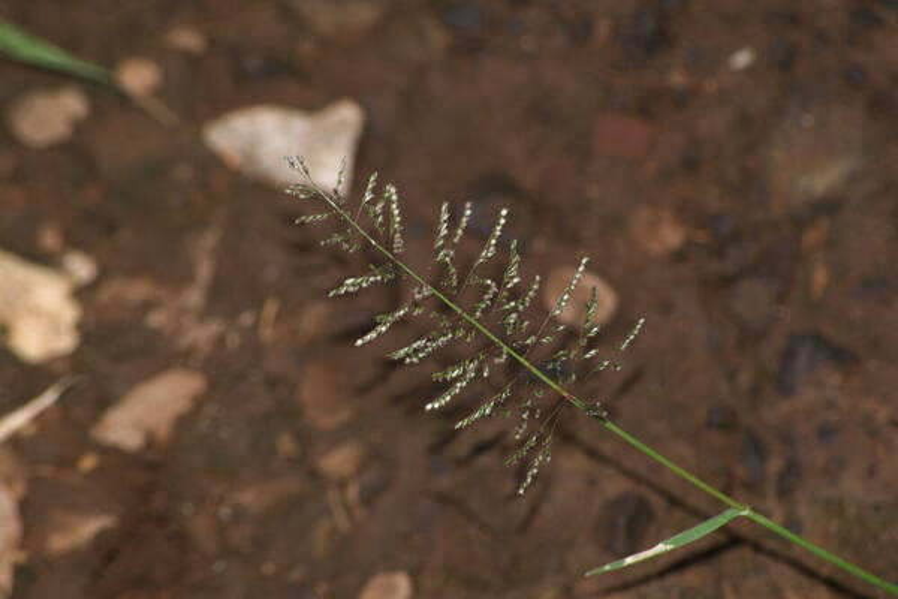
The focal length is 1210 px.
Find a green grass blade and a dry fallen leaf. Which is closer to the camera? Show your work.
Green grass blade: pixel (672, 541), depth ≈ 18.7 cm
Dry fallen leaf: pixel (288, 138), depth ≈ 27.0 cm
Compare the depths: 18.7 < 27.0
Closer to the camera: green grass blade
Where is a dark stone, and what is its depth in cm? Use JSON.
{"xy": [807, 360], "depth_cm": 23.4}
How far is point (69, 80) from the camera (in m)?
0.280
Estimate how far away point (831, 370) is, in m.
0.232
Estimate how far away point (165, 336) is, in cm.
25.6
